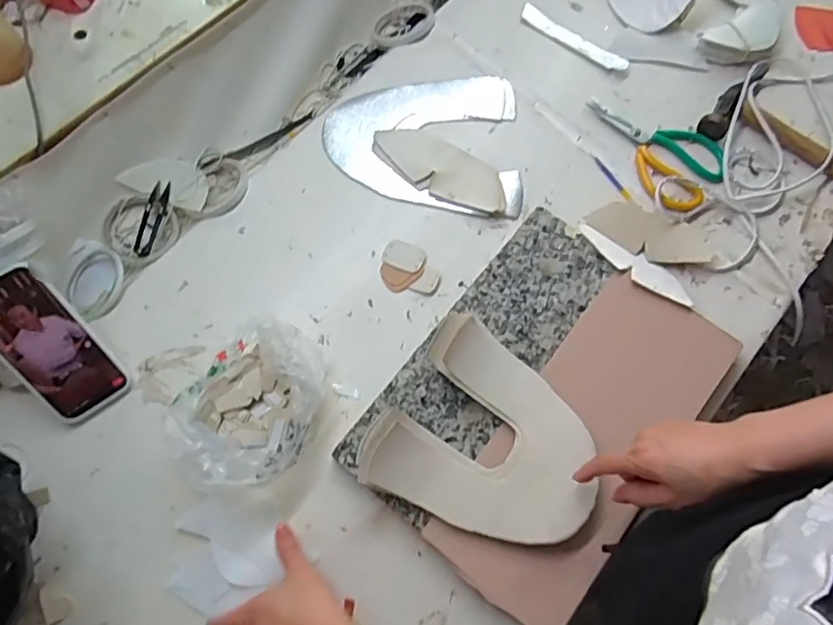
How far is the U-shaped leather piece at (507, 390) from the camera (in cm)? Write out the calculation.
Edge pixels: (385, 410), (572, 537)
Actual size: about 22.8 cm
Size in pixels = sqrt((572 - 385)^2 + (537 - 410)^2) = 226 px
Focal length: about 550 px
Depth = focal length * actual size / size in pixels = 550 * 22.8 / 226 = 55.5 cm
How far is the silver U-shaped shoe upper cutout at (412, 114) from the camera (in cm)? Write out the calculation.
Edge pixels: (324, 119), (514, 119)
Actual size: about 24.8 cm
Size in pixels = 514 - 324 = 190 px
Depth = focal length * actual size / size in pixels = 550 * 24.8 / 190 = 71.8 cm
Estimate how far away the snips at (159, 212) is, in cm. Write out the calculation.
Edge pixels: (168, 181), (146, 257)
Actual size: about 9.9 cm
Size in pixels = sqrt((168 - 146)^2 + (257 - 181)^2) = 79 px
Depth = focal length * actual size / size in pixels = 550 * 9.9 / 79 = 68.9 cm
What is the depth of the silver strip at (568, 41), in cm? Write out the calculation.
Edge pixels: (522, 10), (625, 70)
Actual size: about 16.5 cm
Size in pixels = sqrt((625 - 522)^2 + (70 - 10)^2) = 119 px
Depth = focal length * actual size / size in pixels = 550 * 16.5 / 119 = 76.3 cm
